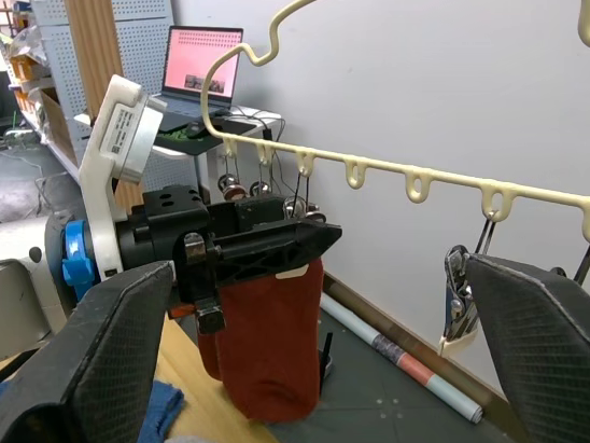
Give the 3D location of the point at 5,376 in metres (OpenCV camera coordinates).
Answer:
(-0.135, 0.073, 0.191)

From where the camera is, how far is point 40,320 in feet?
0.611

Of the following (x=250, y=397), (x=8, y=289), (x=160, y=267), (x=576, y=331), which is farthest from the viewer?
(x=250, y=397)

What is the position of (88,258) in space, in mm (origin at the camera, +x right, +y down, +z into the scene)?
(-92, 16, 185)

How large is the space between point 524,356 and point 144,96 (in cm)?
16.7

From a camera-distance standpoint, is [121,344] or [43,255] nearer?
[121,344]

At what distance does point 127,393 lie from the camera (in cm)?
7.3

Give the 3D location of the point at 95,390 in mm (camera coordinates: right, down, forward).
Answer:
(-30, 25, 62)

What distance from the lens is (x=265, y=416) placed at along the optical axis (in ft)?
1.192

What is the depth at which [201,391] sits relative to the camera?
403 millimetres

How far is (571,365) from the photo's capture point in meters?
0.067

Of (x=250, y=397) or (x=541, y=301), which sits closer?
(x=541, y=301)

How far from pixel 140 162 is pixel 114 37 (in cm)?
35.7

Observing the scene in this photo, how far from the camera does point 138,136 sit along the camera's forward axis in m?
0.182

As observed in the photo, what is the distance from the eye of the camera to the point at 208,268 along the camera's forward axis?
18.9 centimetres

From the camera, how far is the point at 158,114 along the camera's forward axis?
0.186 meters

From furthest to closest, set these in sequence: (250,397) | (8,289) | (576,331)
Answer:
1. (250,397)
2. (8,289)
3. (576,331)

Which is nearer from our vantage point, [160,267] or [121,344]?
[121,344]

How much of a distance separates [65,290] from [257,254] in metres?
0.089

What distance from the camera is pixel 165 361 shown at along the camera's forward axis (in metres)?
0.431

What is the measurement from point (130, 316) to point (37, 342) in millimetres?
145

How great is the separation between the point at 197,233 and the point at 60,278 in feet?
0.211
